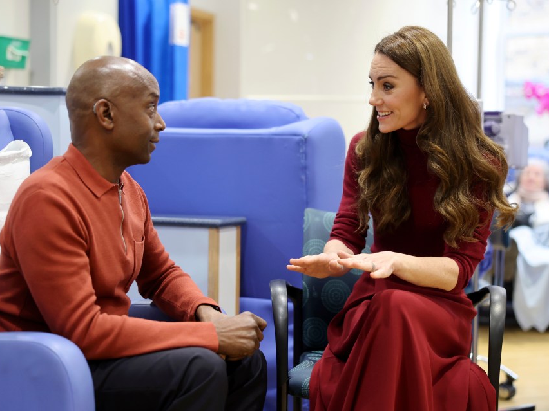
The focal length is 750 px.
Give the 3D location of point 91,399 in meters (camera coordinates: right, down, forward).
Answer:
(-0.35, 0.37, 1.44)

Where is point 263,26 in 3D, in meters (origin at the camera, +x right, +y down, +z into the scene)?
(-0.09, -1.44, 6.02)

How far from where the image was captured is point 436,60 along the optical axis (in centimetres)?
202

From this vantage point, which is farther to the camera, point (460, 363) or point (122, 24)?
point (122, 24)

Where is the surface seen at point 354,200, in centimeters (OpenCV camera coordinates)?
(24, -1, 222)

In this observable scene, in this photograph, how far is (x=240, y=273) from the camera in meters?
2.89

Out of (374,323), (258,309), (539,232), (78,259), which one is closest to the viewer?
(78,259)

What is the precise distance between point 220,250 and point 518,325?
3.00m

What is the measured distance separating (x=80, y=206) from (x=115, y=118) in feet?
0.70

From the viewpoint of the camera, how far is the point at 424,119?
2.09 m

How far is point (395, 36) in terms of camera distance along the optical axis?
204 centimetres

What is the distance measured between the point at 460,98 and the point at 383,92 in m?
0.21

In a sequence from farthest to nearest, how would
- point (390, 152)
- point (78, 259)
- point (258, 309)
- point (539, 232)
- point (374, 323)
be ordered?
1. point (539, 232)
2. point (258, 309)
3. point (390, 152)
4. point (374, 323)
5. point (78, 259)

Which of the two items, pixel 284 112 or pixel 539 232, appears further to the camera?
pixel 539 232

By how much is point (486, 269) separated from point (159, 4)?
10.1 ft

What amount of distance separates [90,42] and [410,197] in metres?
3.39

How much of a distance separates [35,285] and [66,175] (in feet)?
0.81

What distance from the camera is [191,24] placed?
22.6 feet

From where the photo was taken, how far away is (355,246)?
2.22 m

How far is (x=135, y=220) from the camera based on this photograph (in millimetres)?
1762

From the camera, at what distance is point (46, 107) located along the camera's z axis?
10.0ft

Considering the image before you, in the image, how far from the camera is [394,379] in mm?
1748

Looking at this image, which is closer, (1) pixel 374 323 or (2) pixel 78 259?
(2) pixel 78 259
